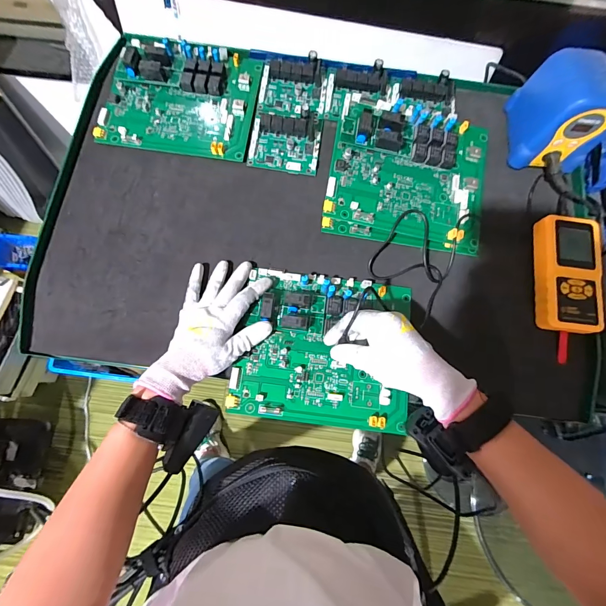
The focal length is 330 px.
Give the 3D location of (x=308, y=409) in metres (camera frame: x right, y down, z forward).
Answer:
(0.006, 0.120, 0.376)

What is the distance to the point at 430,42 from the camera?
0.682 meters

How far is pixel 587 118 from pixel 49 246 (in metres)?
0.662

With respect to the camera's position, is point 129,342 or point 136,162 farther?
point 136,162

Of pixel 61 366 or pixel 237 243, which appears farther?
pixel 61 366

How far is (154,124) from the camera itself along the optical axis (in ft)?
1.495

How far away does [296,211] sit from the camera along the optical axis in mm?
453

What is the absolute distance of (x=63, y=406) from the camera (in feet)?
3.903

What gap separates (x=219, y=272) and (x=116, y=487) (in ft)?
0.767

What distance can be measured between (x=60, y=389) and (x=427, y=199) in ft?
4.460

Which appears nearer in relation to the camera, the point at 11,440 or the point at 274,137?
the point at 274,137

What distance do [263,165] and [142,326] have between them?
26.2 cm

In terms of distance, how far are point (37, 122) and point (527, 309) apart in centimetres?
135.0

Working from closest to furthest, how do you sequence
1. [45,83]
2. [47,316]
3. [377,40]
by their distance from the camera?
[47,316] → [377,40] → [45,83]

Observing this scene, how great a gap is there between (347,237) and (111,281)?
0.303 meters

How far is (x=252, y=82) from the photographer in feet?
1.564

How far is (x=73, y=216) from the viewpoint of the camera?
43.0cm

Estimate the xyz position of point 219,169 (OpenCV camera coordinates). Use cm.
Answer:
(-11.3, -18.0, 44.9)

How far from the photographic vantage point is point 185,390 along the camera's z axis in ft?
1.080

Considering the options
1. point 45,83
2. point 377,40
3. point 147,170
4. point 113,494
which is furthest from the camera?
point 45,83

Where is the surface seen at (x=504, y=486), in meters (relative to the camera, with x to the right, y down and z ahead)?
(0.166, 0.151, 0.274)

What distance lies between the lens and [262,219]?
1.471 feet

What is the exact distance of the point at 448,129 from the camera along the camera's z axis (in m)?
0.429
